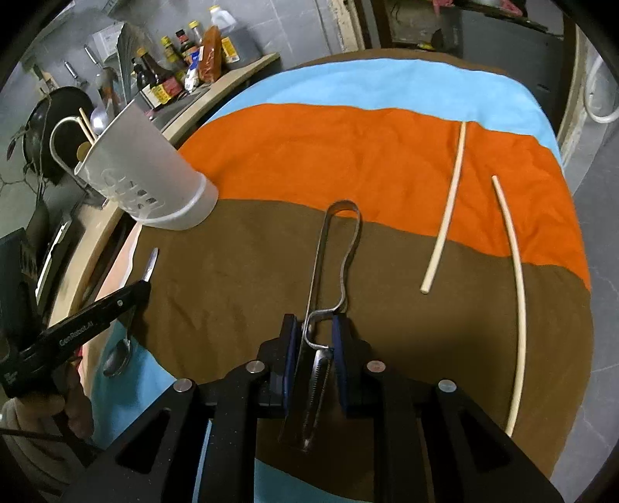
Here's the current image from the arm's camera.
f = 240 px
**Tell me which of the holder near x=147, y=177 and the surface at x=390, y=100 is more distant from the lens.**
The surface at x=390, y=100, I'd say.

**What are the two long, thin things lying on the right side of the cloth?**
Pale, thin sticks, like chopsticks

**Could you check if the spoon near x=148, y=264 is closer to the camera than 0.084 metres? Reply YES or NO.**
NO.

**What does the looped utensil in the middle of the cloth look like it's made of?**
It looks like it's made of shiny metal.

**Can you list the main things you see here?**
I can see a striped cloth, a white container with a handle, metal tongs, two pale sticks, a spoon, some bottles, a dark pan and black gripper jaws.

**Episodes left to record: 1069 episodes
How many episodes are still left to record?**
There are 1069 episodes left to record.

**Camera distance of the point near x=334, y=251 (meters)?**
Roughly 0.149 metres.

